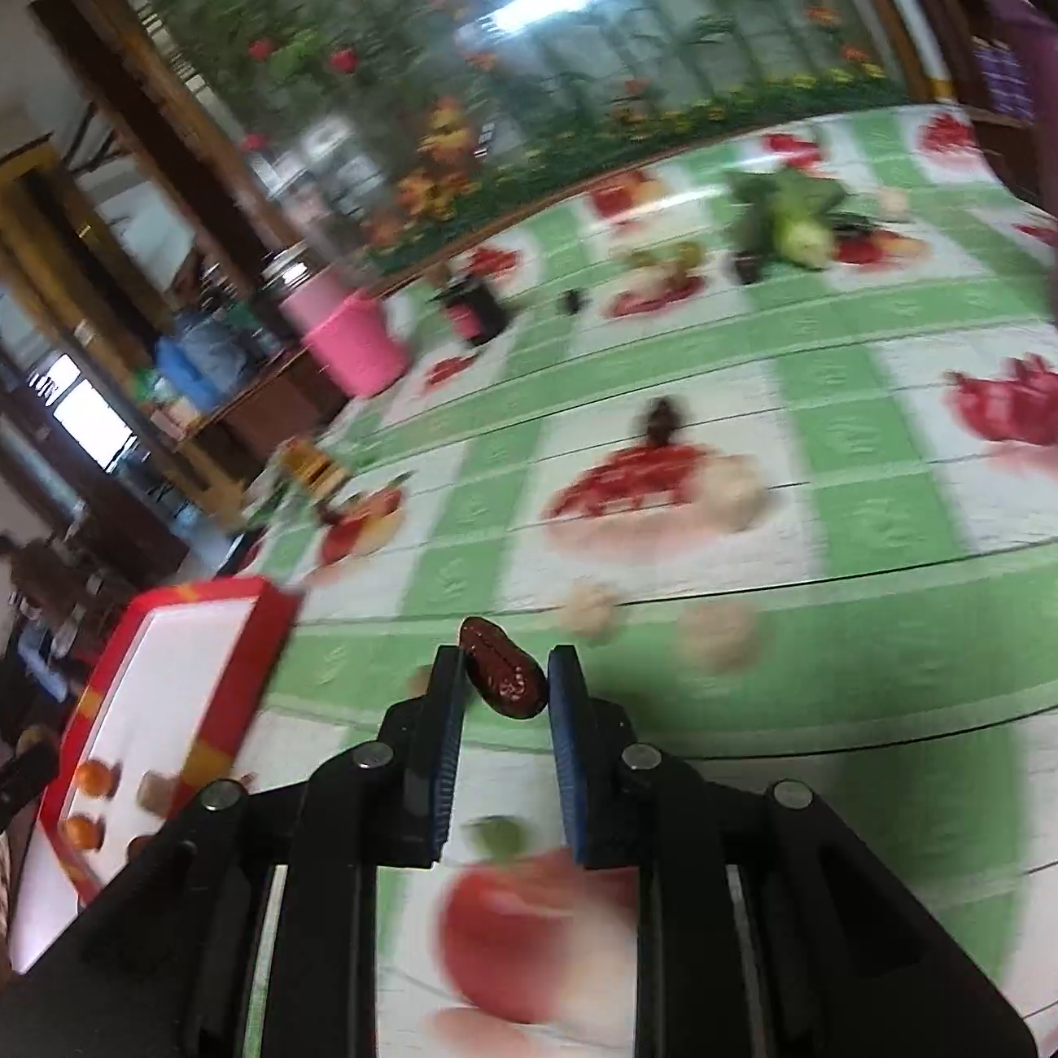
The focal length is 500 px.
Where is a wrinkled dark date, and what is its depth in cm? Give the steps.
Pixel: (505, 674)
Edge pixels: (478, 691), (519, 647)
Apparent size = √((519 - 478)² + (691 - 647)²) = 60 px
True size ≈ 1.6 cm
Depth = focal length × true size / apparent size = 500 × 1.6 / 60 = 13.3 cm
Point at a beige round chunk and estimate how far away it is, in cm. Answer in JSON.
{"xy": [718, 630], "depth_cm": 15.5}
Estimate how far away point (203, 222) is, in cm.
115.6
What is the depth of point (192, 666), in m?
0.314
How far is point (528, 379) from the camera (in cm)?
34.6
